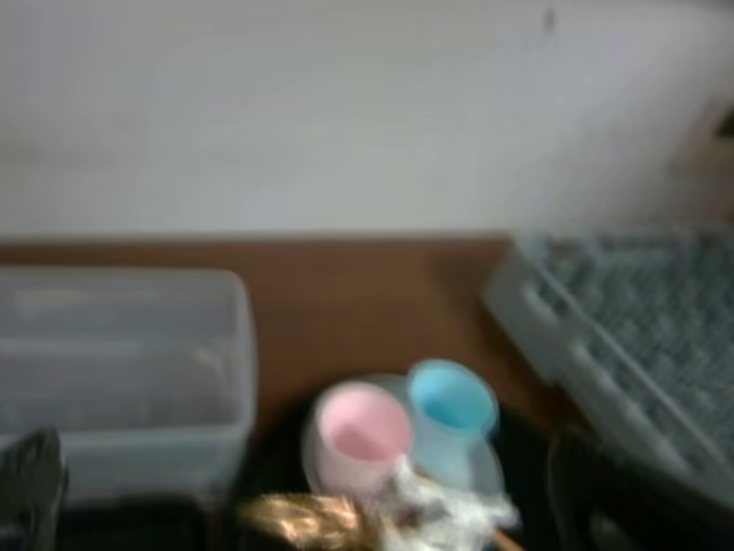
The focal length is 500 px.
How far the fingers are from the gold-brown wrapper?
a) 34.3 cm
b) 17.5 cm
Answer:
a)
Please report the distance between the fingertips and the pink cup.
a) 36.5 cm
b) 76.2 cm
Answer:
a)
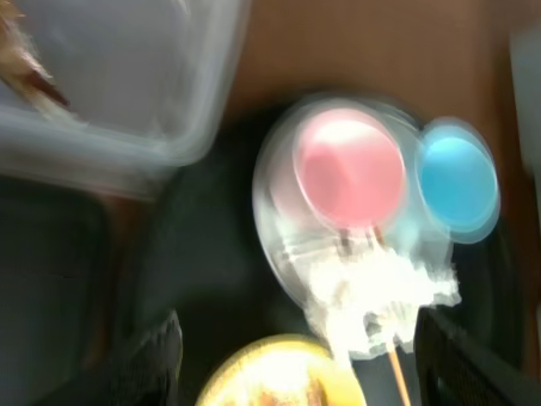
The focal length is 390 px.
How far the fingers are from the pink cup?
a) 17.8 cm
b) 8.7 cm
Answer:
a)
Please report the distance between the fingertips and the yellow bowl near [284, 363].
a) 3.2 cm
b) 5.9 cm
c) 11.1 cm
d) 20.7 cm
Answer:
d)
